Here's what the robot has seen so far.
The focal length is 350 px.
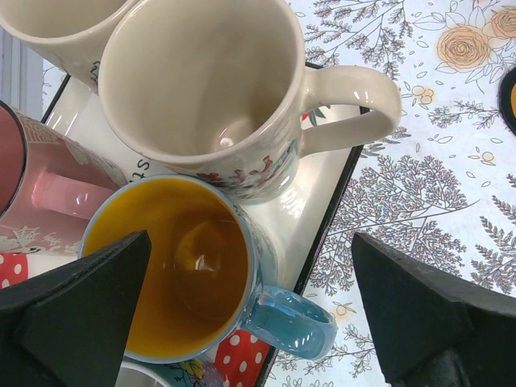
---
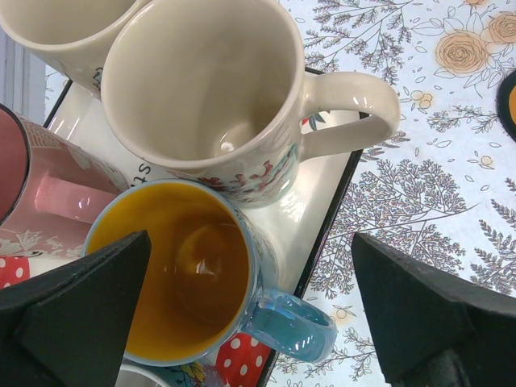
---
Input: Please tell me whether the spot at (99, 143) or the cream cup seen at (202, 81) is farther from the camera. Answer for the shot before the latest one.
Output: The spot at (99, 143)
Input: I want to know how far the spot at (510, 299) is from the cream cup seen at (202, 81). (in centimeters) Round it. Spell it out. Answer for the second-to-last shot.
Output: Nineteen centimetres
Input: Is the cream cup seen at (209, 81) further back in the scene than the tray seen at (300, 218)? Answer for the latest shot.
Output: No
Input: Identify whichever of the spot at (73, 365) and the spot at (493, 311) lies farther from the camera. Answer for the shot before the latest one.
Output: The spot at (73, 365)
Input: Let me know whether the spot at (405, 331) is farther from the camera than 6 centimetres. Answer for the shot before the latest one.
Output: Yes
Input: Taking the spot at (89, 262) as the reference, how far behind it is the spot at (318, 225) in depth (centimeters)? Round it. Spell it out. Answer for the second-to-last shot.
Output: Sixteen centimetres
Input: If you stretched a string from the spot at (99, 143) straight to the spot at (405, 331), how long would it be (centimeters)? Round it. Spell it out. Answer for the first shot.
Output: Twenty-nine centimetres
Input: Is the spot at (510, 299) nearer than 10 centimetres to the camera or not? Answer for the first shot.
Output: Yes
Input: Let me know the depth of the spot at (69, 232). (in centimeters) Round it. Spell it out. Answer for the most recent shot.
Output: Twenty-two centimetres
